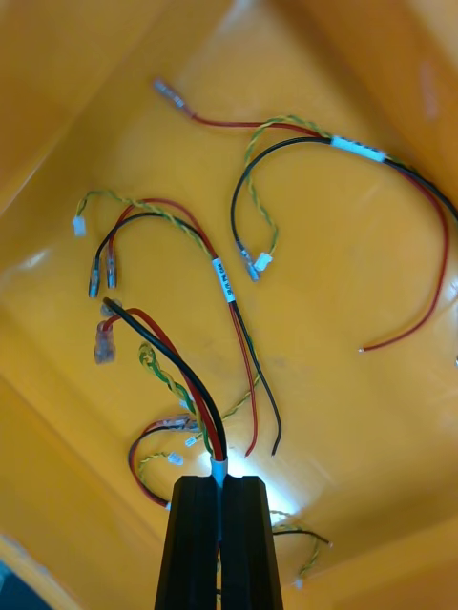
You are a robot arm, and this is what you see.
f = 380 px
- What distance separates the point at 431,197 from the point at 143,132? In inches, please. No need to be exact.
- 5 inches.
- What's the distance from my viewpoint to the point at 308,184? In inches, please. No need to be exact.
- 7 inches.
- How far back from the lens is the point at 184,460? In inches, please. No need to be exact.
- 9 inches.
- Quick one: depth of the point at 143,132? In inches, please. No need to be exact.
- 7 inches.
- what is distance of the point at 431,197 to the camera
In inches, please. No need to be exact.
- 6 inches.
- Which is nearer to us in this shot, the point at 306,365 or the point at 282,567?
- The point at 306,365.
- At what distance from the camera does the point at 21,392 appear? In inches, please. No need to be exact.
- 10 inches.
